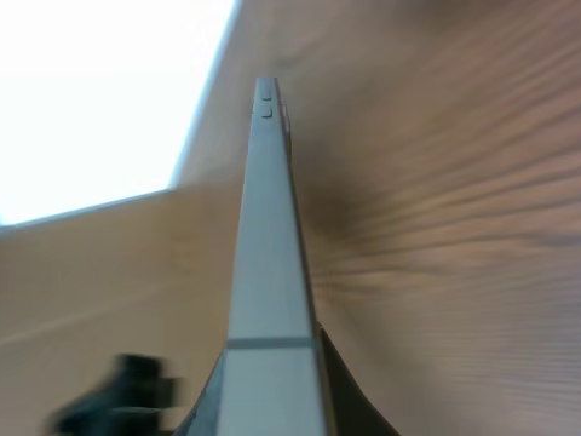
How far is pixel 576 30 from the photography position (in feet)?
0.618

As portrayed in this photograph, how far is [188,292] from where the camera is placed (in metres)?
0.858

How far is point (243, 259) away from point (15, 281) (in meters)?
0.844

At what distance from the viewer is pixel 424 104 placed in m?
0.269

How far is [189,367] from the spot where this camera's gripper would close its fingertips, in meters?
0.803

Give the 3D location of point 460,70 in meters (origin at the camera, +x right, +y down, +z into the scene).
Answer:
(0.101, -0.088, 0.240)

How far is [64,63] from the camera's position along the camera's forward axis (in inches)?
16.75

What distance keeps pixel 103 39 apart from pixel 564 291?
18.42 inches

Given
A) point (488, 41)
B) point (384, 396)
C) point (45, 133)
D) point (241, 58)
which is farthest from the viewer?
point (45, 133)

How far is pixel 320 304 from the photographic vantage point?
0.463 metres

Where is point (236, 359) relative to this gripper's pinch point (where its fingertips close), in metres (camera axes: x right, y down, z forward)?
(-0.002, -0.012, -0.032)

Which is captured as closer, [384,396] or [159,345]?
[384,396]

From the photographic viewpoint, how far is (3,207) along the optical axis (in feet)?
2.145

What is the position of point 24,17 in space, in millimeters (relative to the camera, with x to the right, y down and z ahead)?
(-255, -192, 356)

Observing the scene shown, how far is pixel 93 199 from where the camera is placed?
2.544ft

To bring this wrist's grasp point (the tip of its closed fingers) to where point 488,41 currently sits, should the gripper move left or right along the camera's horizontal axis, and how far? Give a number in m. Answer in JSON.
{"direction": "right", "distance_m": 0.115}

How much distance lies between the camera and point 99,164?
658mm

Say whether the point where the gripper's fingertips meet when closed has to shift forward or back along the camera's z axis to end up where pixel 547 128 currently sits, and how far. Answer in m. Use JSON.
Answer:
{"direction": "forward", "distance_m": 0.114}

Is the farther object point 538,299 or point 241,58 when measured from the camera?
point 241,58

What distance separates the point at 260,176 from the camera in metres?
0.101

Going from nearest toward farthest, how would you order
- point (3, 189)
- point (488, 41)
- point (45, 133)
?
point (488, 41) → point (45, 133) → point (3, 189)

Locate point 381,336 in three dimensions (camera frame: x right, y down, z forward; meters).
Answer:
(0.086, 0.112, 0.378)

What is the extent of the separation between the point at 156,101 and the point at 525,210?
1.617 feet

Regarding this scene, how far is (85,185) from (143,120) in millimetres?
219

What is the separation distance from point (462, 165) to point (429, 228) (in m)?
0.057

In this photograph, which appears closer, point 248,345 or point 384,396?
point 248,345

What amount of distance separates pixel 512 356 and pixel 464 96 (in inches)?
6.65
